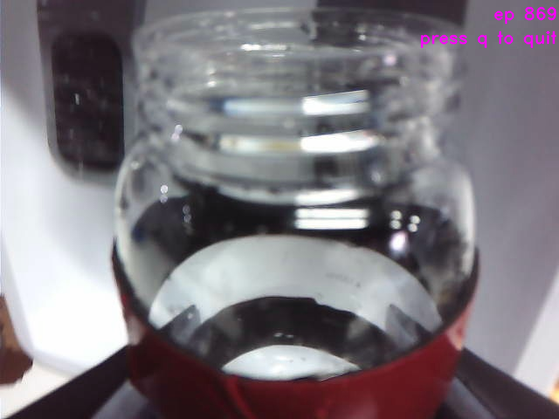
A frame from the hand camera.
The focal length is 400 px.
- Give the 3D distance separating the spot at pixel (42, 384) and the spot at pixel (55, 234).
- ~9.2 cm.
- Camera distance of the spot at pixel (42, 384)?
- ~23.1 cm.
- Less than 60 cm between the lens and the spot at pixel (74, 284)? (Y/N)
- Y.
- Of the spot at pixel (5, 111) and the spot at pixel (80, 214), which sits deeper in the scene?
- The spot at pixel (80, 214).
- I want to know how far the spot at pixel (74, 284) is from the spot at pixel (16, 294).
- ~3.0 cm.
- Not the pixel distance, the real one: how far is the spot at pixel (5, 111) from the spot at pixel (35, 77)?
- ~2.2 cm.
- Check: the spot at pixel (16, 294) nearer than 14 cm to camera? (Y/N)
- N.
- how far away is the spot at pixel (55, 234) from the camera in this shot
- ~21.4 cm.
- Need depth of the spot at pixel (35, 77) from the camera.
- ~17.1 cm.
